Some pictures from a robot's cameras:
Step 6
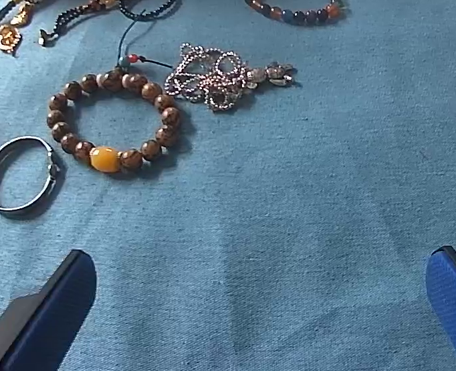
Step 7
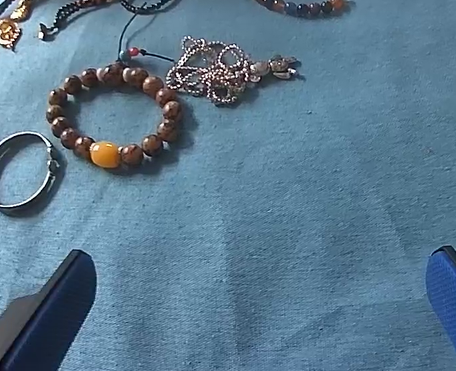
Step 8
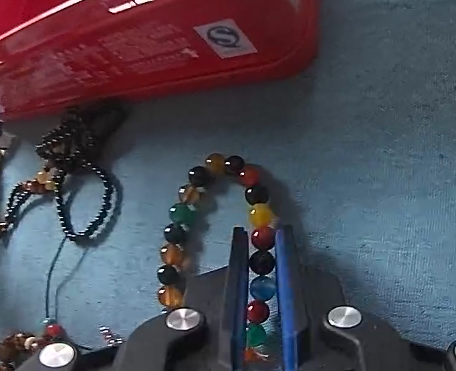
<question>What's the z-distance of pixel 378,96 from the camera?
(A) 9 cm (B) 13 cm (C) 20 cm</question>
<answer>(B) 13 cm</answer>
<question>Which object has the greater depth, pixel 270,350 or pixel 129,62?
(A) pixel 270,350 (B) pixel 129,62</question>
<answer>(B) pixel 129,62</answer>
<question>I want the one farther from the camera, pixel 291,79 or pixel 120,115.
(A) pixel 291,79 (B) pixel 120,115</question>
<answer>(B) pixel 120,115</answer>
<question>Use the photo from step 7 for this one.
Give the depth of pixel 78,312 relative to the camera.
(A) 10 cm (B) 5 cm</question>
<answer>(A) 10 cm</answer>
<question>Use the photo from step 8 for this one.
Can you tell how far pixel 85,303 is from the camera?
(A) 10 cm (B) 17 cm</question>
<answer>(B) 17 cm</answer>
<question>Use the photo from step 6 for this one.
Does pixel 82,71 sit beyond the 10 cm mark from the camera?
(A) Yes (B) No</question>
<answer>(A) Yes</answer>
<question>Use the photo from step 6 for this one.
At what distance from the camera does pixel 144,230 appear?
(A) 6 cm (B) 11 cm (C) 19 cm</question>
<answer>(C) 19 cm</answer>
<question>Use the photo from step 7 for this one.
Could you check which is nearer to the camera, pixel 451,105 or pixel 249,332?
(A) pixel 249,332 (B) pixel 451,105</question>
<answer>(A) pixel 249,332</answer>
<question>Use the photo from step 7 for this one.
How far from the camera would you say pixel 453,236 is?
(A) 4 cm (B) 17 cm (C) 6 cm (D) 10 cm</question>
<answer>(B) 17 cm</answer>
